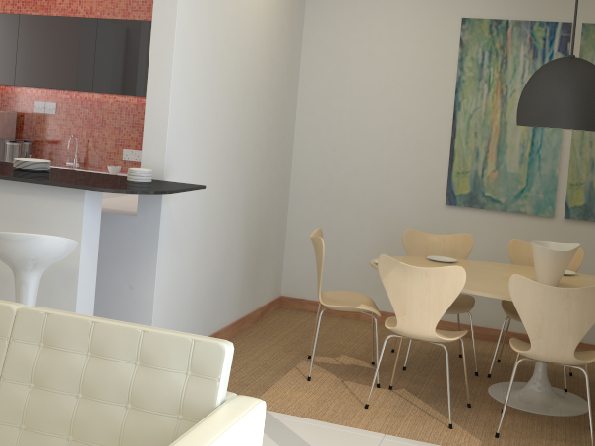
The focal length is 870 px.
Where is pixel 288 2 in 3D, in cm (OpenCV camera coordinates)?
(-7, -175, 680)

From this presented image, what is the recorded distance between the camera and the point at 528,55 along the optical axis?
265 inches

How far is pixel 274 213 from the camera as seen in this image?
23.3 feet

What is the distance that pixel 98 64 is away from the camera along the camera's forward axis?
7.46 meters

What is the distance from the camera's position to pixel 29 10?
8.01 m

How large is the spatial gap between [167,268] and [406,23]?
3.07 metres

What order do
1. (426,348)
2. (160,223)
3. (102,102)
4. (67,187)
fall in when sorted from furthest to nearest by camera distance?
(102,102)
(426,348)
(160,223)
(67,187)

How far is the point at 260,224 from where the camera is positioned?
22.3ft

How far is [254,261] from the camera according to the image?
266 inches

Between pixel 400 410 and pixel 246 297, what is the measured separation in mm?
1845

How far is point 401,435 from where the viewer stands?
15.8 feet

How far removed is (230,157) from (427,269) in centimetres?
176

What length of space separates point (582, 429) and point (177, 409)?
10.4ft

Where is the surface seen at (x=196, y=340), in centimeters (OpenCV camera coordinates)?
(-32, 37, 282)

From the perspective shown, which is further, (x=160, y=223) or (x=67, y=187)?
(x=160, y=223)

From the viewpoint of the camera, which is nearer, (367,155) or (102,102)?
(367,155)

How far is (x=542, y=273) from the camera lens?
550cm

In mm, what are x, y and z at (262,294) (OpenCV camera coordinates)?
(-285, 564, 7046)

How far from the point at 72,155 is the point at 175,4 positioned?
346cm

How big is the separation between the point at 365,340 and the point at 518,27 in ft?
8.84

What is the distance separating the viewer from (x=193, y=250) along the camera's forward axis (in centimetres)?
559

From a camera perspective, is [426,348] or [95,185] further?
[426,348]

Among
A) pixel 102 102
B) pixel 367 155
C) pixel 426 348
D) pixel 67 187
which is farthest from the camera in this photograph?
pixel 102 102
